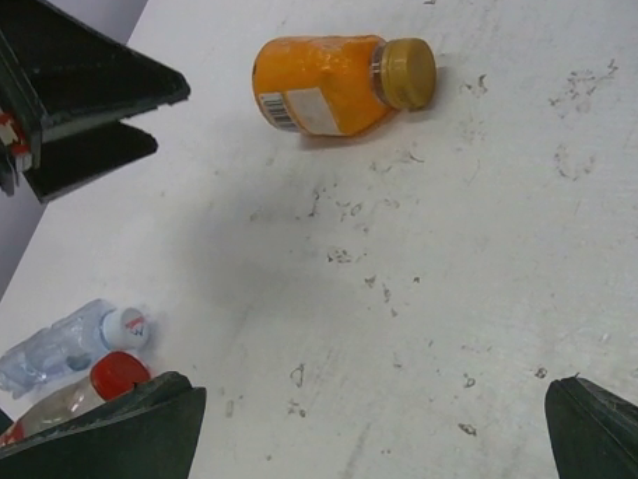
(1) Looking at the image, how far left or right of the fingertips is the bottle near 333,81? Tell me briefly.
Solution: Roughly 28mm left.
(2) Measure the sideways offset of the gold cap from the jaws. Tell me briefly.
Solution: 17mm right or so.
